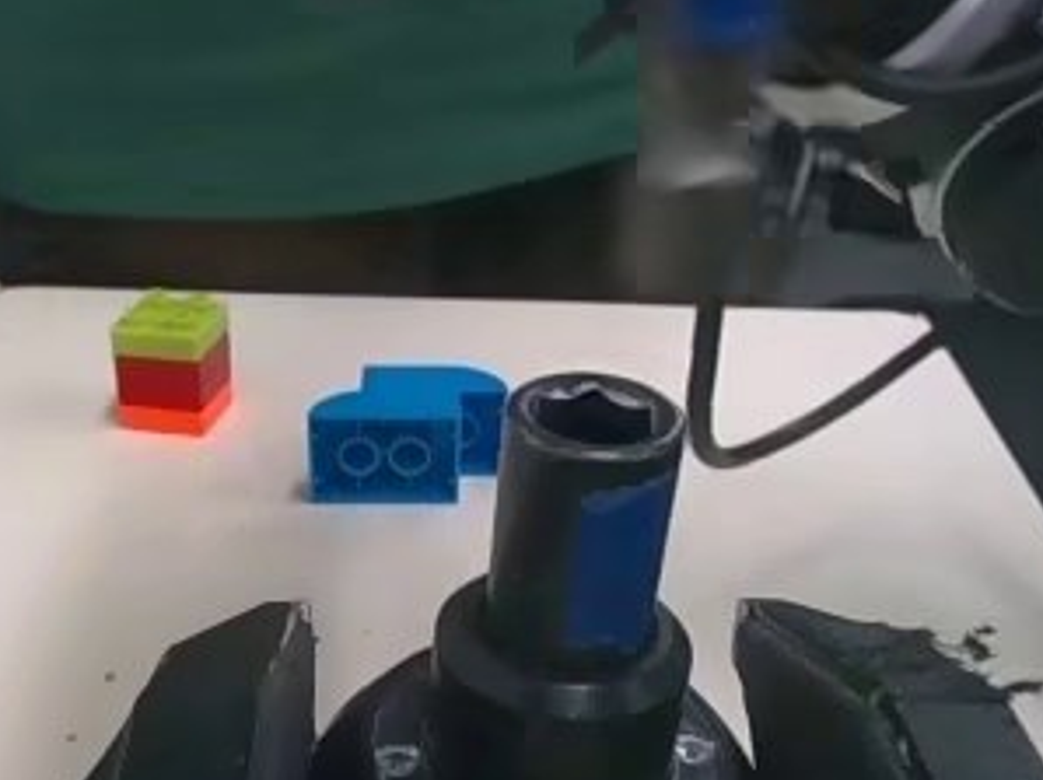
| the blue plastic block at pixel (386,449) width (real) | 0.05 meters |
